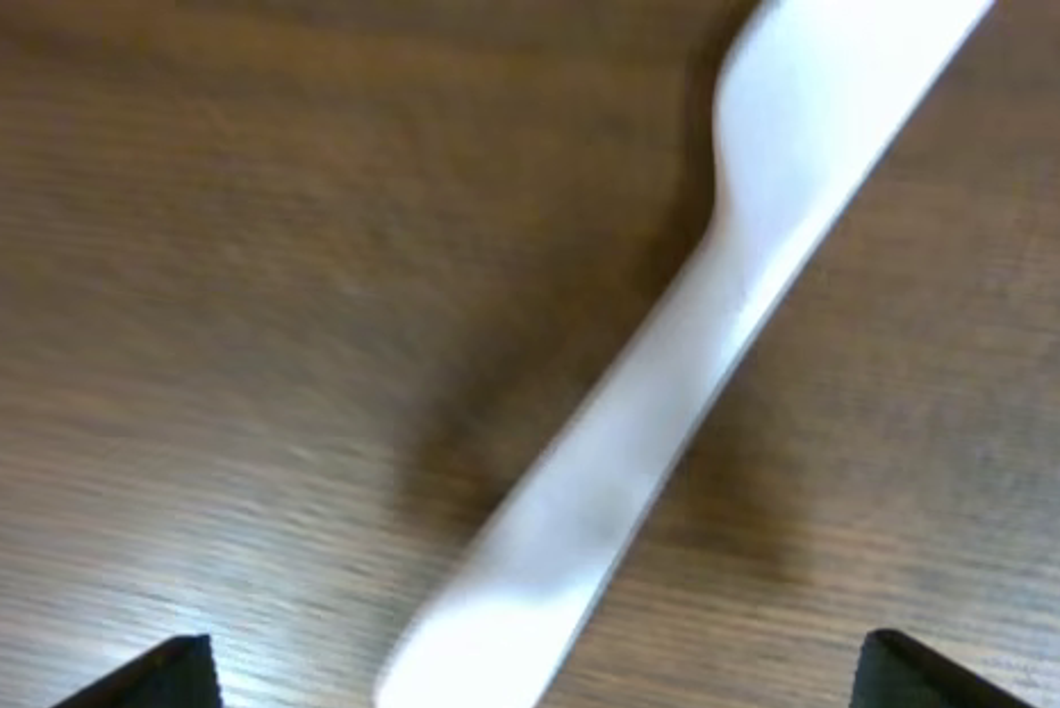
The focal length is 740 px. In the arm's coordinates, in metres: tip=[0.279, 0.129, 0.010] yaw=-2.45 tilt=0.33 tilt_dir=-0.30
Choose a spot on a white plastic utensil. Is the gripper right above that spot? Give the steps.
White plastic utensil: pixel (835, 64)
Going straight down, the gripper lands at: (556, 614)
Offset right in the image ≈ 0.035 m
Offset up in the image ≈ 0.076 m
Image right, in the arm's axes = (cos(yaw), sin(yaw)) = (cos(-2.45), sin(-2.45)) = (-0.770, -0.638)
Image up, in the arm's axes = (-sin(yaw), cos(yaw)) = (0.638, -0.770)
Move = offset right * image right + offset up * image up = 0.035 * (-0.770, -0.638) + 0.076 * (0.638, -0.770) = (0.022, -0.081) m
New position = tip + move = (0.279, 0.129) + (0.022, -0.081) = (0.301, 0.048) m
Distance to move = sqrt(0.022^2 + (-0.081)^2) = 0.084 m
Lined up (within 0.02 m)? 0.084 >= 0.02, so no
